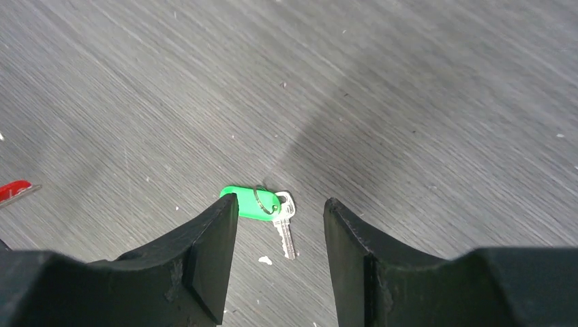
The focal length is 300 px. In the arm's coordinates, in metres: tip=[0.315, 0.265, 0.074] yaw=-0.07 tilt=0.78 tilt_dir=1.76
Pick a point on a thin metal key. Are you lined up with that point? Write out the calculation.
Thin metal key: at (281, 221)
Going straight down, the gripper lands at: (302, 182)
Offset right in the image ≈ -0.015 m
Offset up in the image ≈ -0.029 m
Image right, in the arm's axes = (cos(yaw), sin(yaw)) = (cos(-0.07), sin(-0.07)) = (0.998, -0.070)
Image up, in the arm's axes = (-sin(yaw), cos(yaw)) = (0.070, 0.998)
Move = offset right · image right + offset up · image up = -0.015 · (0.998, -0.070) + (-0.029) · (0.070, 0.998) = (-0.017, -0.028) m
Goal = tip + move = (0.315, 0.265) + (-0.017, -0.028) = (0.298, 0.237) m
Length of the move = √((-0.017)² + (-0.028)²) = 0.033 m
Lined up (within 0.02 m)? 0.033 ≥ 0.02, so no
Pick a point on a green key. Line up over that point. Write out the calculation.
Green key: at (260, 204)
Going straight down, the gripper lands at: (302, 182)
Offset right in the image ≈ -0.030 m
Offset up in the image ≈ -0.016 m
Image right, in the arm's axes = (cos(yaw), sin(yaw)) = (cos(-0.07), sin(-0.07)) = (0.998, -0.070)
Image up, in the arm's axes = (-sin(yaw), cos(yaw)) = (0.070, 0.998)
Move = offset right · image right + offset up · image up = -0.030 · (0.998, -0.070) + (-0.016) · (0.070, 0.998) = (-0.031, -0.014) m
Goal = tip + move = (0.315, 0.265) + (-0.031, -0.014) = (0.284, 0.251) m
Length of the move = √((-0.031)² + (-0.014)²) = 0.034 m
Lined up to begin with (within 0.02 m)? 0.034 ≥ 0.02, so no
